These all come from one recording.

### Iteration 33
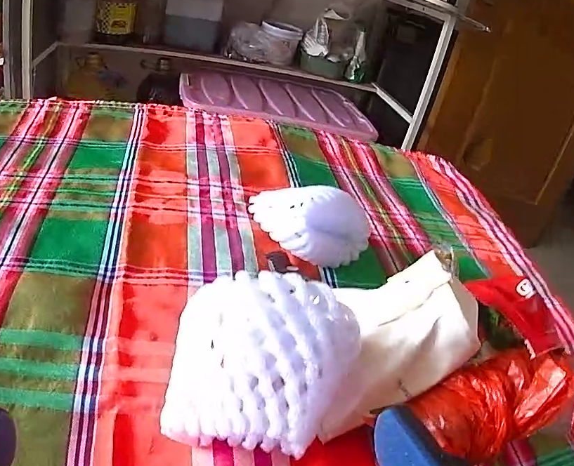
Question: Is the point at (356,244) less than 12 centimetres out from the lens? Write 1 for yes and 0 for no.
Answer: 0

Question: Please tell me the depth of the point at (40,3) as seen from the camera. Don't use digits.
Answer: Eighty centimetres

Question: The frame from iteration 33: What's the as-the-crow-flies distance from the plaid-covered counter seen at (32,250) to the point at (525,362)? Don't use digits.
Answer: Twenty-seven centimetres

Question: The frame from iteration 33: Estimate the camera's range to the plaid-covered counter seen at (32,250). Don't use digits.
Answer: Twenty-two centimetres


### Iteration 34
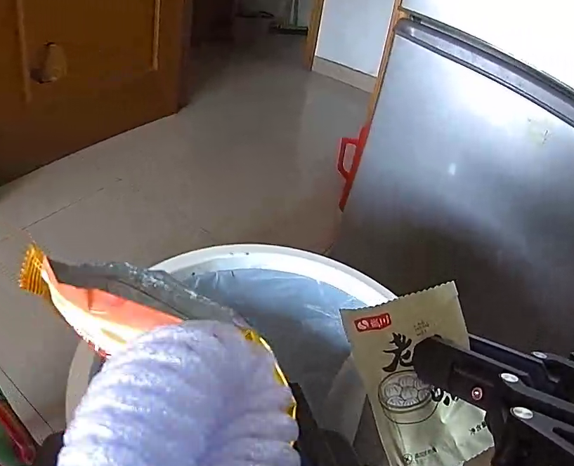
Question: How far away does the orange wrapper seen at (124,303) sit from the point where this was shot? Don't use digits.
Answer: Nine centimetres

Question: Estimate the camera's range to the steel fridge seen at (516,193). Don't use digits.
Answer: Fifty-four centimetres

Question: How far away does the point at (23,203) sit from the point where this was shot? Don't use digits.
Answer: One hundred one centimetres

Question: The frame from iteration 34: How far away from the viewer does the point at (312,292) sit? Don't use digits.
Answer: Thirty-three centimetres

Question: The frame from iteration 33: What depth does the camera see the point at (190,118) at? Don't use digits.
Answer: Forty-one centimetres

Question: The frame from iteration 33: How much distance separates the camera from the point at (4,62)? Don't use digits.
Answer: Seventy-six centimetres

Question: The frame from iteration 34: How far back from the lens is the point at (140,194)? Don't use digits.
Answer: One hundred fifteen centimetres

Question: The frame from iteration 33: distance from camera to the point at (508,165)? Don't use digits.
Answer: One hundred forty-one centimetres

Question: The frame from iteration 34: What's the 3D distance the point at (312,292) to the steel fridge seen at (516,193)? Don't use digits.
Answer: Thirty-eight centimetres

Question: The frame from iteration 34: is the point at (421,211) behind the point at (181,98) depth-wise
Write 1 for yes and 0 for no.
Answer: 0

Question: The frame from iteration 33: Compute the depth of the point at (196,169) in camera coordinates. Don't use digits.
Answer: Thirty-four centimetres

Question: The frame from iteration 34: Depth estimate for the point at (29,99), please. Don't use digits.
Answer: One hundred one centimetres

